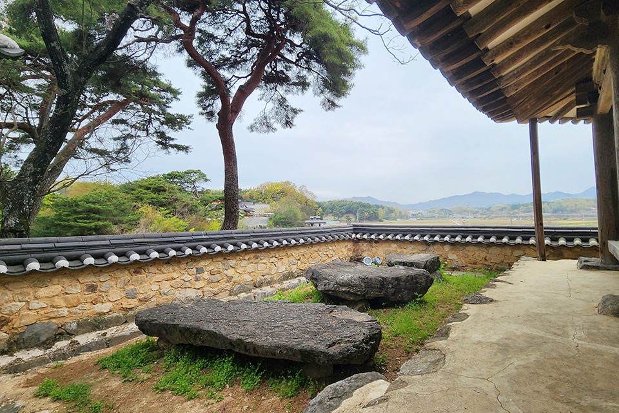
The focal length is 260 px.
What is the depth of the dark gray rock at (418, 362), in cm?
180.4
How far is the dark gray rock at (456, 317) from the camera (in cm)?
257.4
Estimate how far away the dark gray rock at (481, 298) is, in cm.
304.5
